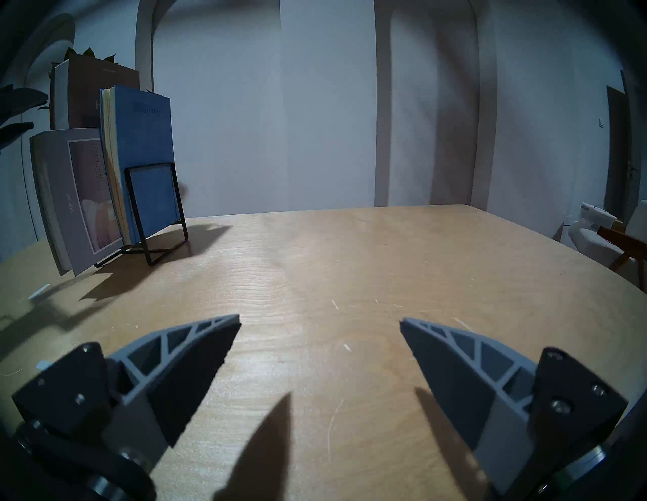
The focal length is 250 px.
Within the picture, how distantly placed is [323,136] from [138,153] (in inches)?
45.03

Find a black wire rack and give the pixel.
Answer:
[153,213]

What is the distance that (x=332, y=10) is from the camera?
106.4 centimetres

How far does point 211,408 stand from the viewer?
0.14 meters

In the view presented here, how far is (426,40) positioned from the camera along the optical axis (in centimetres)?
130.8

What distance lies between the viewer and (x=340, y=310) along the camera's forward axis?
0.766ft

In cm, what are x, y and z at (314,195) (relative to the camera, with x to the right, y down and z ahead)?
(-3.3, -31.8, 141.5)

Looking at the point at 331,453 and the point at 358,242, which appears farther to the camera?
the point at 358,242

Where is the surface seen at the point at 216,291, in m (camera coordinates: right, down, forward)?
(-0.117, 0.046, 0.273)

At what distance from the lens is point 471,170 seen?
1628 millimetres

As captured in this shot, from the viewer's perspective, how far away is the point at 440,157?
1.58m

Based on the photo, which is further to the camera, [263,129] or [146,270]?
[263,129]

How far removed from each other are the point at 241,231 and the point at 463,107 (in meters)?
1.75

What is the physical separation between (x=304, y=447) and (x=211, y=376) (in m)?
0.07

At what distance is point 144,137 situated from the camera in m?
0.31

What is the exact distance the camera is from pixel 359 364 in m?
0.17

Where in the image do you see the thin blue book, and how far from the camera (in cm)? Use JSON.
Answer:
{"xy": [147, 157], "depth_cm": 31.9}

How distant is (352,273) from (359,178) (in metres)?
1.21

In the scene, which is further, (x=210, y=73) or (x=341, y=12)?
(x=210, y=73)
